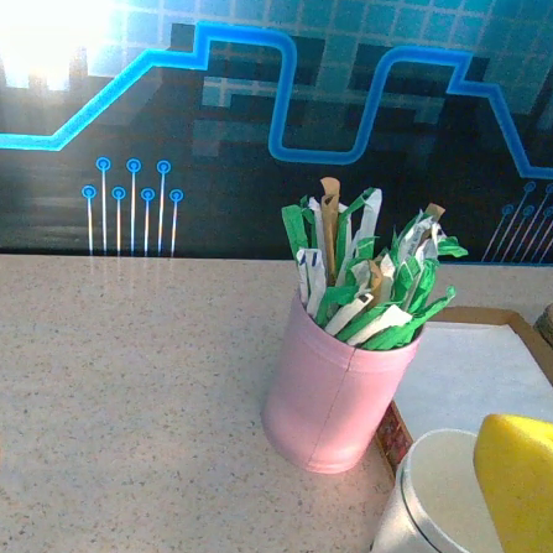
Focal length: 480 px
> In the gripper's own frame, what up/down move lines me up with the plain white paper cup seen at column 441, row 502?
9.5 in down
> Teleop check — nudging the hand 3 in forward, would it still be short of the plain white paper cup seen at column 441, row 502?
yes
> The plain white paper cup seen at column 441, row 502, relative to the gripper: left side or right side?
right
